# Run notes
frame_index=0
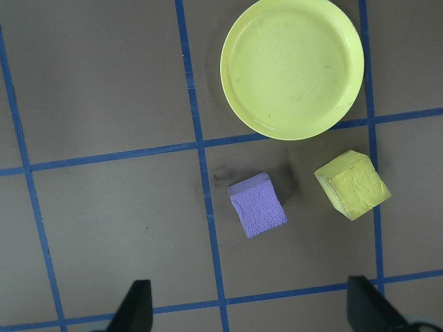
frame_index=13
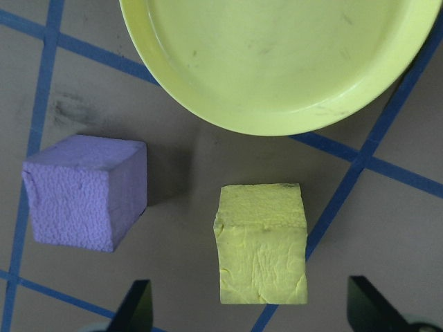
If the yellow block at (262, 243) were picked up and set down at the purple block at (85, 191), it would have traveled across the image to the left.
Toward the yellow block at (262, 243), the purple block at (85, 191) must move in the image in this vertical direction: down.
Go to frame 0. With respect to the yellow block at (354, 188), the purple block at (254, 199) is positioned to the left in the frame.
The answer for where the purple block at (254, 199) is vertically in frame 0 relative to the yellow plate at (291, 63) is down.
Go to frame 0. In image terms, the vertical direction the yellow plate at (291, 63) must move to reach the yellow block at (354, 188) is down.
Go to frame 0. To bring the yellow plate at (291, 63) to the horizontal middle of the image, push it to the left.
